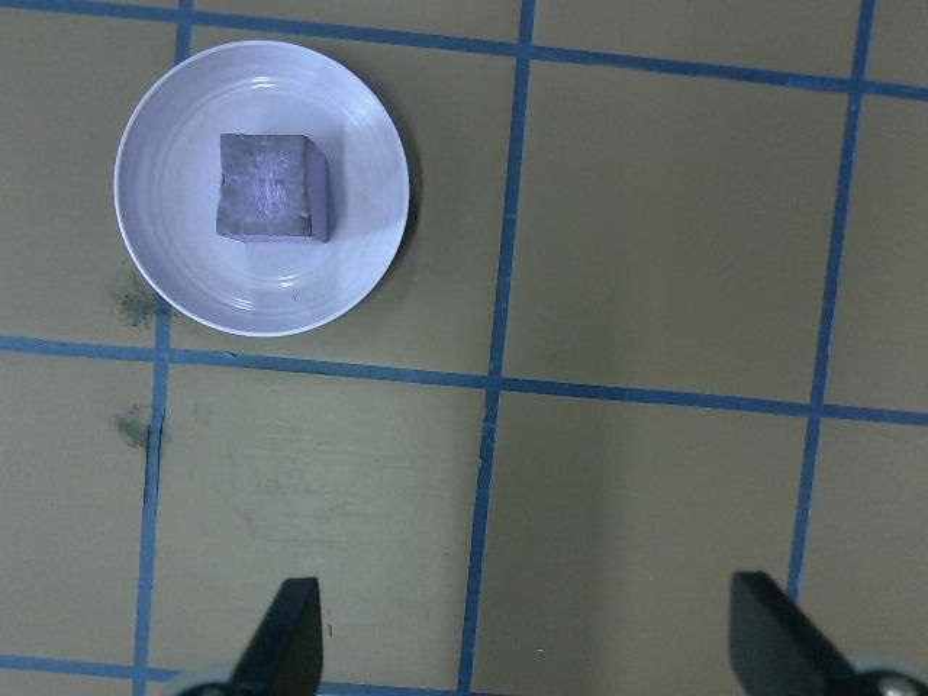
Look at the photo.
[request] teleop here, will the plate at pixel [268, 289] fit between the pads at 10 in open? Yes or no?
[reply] Yes
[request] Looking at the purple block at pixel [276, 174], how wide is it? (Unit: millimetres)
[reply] 70 mm
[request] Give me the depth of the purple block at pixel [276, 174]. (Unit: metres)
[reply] 0.417 m
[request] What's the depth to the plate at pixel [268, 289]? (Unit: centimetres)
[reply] 47.9 cm
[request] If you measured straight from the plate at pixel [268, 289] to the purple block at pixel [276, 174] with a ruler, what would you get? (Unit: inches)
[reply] 3.7 in
